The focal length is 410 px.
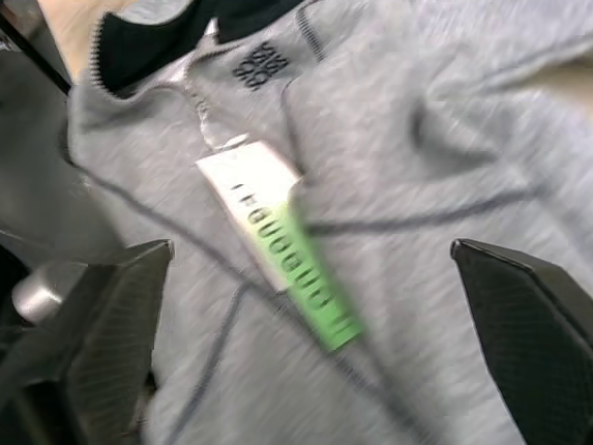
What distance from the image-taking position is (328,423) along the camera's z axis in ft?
0.462

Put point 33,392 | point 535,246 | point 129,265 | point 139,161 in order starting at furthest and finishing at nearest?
1. point 139,161
2. point 535,246
3. point 129,265
4. point 33,392

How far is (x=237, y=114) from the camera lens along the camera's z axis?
0.696 ft

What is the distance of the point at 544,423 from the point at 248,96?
18.7 centimetres

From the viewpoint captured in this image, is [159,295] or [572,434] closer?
[572,434]

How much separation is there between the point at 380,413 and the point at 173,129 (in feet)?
0.565

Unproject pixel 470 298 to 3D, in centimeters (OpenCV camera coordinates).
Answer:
(4.2, 1.9, 10.1)

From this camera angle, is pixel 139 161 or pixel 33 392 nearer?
pixel 33 392

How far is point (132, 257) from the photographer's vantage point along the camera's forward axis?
0.266ft

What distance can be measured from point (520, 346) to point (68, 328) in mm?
81

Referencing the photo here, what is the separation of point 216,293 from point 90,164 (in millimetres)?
122

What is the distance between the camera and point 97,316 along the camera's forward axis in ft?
0.213

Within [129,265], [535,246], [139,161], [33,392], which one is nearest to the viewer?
[33,392]

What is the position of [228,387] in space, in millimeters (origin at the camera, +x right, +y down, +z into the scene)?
(-26, 63, 155)

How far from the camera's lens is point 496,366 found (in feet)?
0.293

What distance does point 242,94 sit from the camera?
0.216 meters

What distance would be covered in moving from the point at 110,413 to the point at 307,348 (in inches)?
3.66

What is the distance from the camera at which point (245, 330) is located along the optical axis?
16.2 cm

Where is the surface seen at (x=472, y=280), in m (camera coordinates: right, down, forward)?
(0.041, 0.014, 0.098)

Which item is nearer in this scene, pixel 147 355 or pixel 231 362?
pixel 147 355

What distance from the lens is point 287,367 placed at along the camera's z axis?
152 millimetres

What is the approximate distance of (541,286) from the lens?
2.78 inches

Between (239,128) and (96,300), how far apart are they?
15.4 cm
